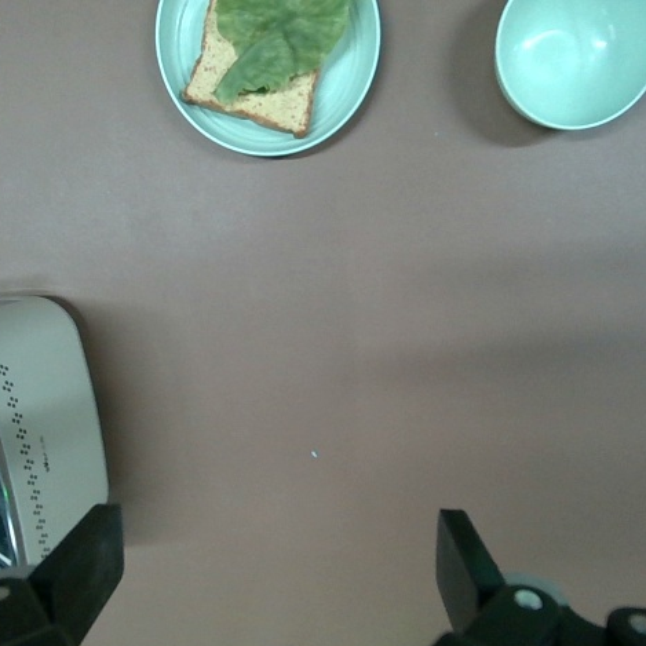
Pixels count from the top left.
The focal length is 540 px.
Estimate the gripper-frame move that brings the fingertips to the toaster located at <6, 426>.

Left by 23 cm / down by 3 cm / forward by 24 cm.

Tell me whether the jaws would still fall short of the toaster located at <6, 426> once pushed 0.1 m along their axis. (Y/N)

Y.

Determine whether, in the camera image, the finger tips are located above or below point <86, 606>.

Above.

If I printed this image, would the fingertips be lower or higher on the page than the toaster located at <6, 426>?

Lower.

